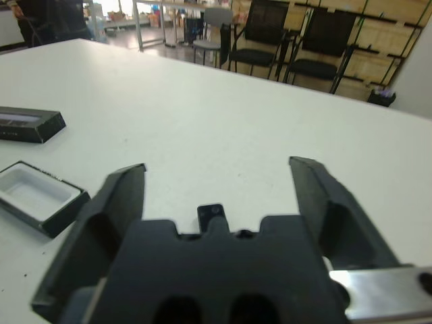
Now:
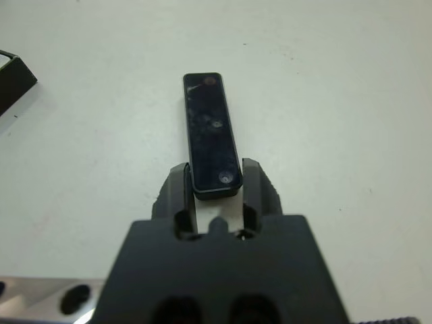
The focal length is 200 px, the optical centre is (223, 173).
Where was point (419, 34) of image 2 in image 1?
[371, 158]
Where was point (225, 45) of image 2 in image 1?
[224, 176]
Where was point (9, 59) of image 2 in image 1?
[78, 193]
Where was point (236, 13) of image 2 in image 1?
[233, 151]
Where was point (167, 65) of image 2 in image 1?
[184, 192]
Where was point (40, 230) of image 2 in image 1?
out of view
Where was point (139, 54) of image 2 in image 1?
[165, 184]
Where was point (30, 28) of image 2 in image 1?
[90, 159]
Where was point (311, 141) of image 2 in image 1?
hidden
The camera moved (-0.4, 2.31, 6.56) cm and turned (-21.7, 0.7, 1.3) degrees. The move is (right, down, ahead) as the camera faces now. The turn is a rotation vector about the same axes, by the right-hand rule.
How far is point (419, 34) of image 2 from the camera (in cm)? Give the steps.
Match in image 1: (371, 158)
Lens distortion: too large to triangulate
Depth by eye ≈ 23.6 cm
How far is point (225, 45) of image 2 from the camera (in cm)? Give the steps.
Match in image 1: (224, 176)
Lens distortion: small
Without the rotation = (224, 176) rotated by (21.7, -0.7, -1.3) degrees = (221, 97)
Disparity in y = 97 - 45 = 52 px
Pixels from centre = 97 - 173 = -76 px
Depth = (focal length × move down - pixels from centre × move ahead) / disparity = (200 × 2.31 - (-76) × 6.56) / 52 = (462 - (-498.56)) / 52 = 960.56 / 52 = 18.5 cm
